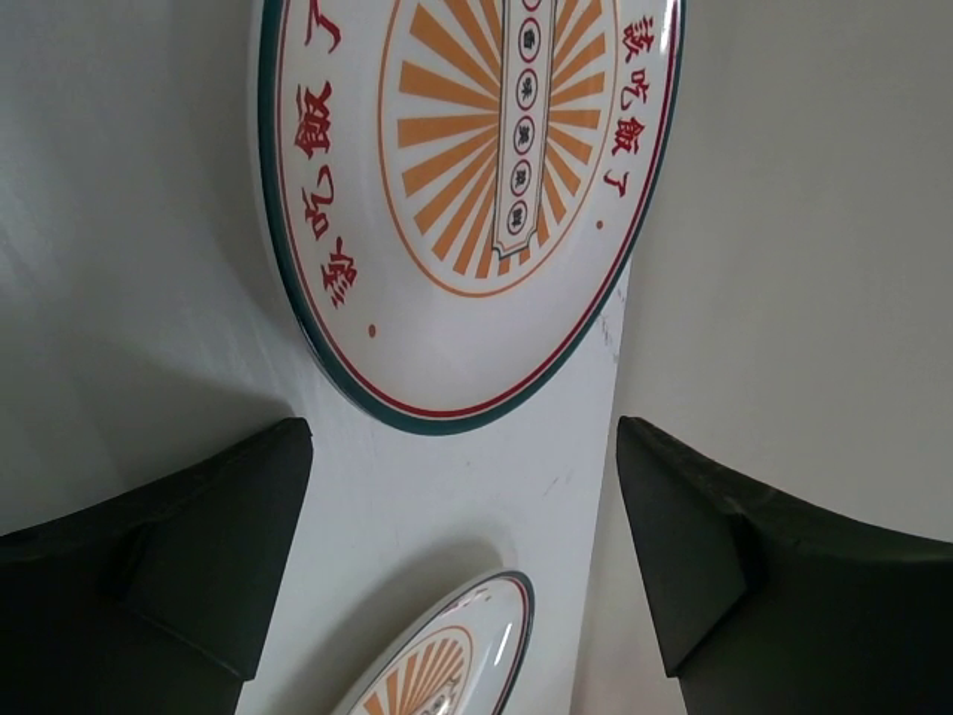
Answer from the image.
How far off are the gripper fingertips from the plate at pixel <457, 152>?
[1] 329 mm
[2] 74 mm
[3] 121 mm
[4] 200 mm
[2]
